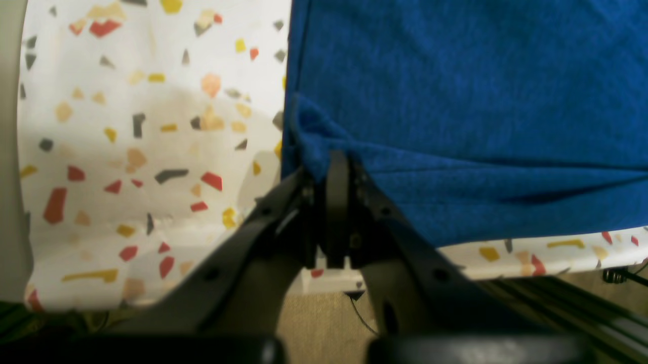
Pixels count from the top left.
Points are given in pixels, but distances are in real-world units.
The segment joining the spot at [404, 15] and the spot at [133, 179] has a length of 7.9 inches.
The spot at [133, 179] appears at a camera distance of 6.6 inches.
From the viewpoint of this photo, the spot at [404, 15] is 7.0 inches away.
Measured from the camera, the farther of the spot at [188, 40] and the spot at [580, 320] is the spot at [580, 320].
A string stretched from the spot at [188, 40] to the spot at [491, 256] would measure 9.5 inches.
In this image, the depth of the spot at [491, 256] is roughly 7.4 inches.
